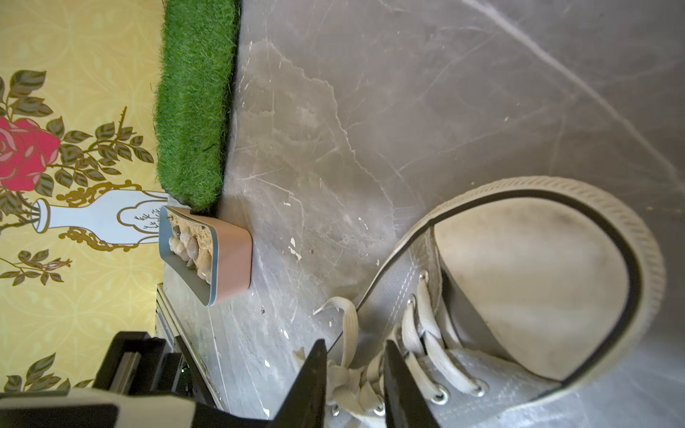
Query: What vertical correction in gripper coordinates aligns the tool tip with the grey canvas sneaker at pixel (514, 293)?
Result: 2.2 centimetres up
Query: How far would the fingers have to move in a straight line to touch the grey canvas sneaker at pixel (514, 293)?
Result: 6.6 centimetres
